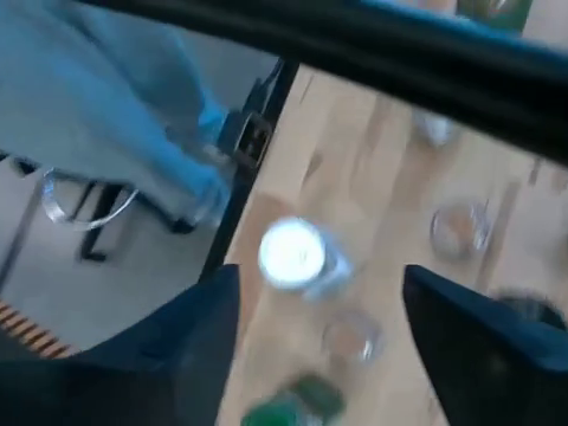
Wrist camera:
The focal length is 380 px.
**Question:** What's the z-distance of pixel (528, 204) from the camera?
**Answer:** 0.31 metres

**Question:** What's the z-distance of pixel (420, 226) from the camera?
**Answer:** 0.34 metres

**Question:** What's the z-distance of pixel (12, 343) from the camera?
**Answer:** 1.64 metres

**Question:** What's the z-distance of pixel (55, 286) from the camera?
**Answer:** 1.65 metres

**Question:** What's the z-distance of pixel (533, 241) from the camera?
**Answer:** 0.30 metres

**Question:** What's the z-distance of pixel (275, 120) from the camera?
**Answer:** 0.42 metres

**Question:** Depth to pixel (270, 387), please.
**Answer:** 0.36 metres

